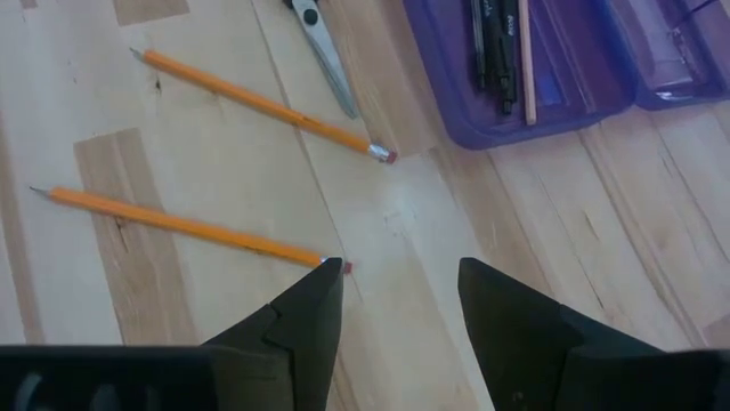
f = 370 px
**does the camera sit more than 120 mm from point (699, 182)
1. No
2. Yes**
2

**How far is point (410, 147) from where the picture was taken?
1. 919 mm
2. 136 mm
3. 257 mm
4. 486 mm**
3

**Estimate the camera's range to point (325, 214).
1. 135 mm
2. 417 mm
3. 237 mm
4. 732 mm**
3

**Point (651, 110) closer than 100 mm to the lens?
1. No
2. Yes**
1

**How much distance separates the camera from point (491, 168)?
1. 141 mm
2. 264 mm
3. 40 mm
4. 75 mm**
2

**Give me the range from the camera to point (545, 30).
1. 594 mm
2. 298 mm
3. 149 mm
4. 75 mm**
2

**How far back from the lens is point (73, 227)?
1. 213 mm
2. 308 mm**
1

